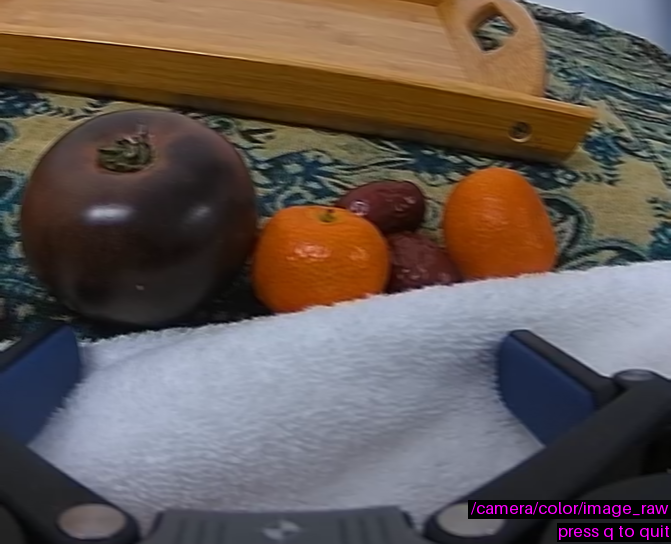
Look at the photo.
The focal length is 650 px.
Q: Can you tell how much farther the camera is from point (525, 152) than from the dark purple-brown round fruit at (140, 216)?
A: approximately 0.115 metres
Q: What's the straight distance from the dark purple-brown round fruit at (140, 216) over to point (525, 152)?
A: approximately 0.175 metres
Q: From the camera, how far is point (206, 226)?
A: approximately 0.156 metres
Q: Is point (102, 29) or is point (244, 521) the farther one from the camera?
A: point (102, 29)
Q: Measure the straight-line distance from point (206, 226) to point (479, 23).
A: approximately 0.309 metres
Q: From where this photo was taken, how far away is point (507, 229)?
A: approximately 0.182 metres
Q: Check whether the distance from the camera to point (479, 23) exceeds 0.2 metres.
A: yep
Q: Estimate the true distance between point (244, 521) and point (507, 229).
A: approximately 0.140 metres
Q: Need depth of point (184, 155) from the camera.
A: approximately 0.160 metres
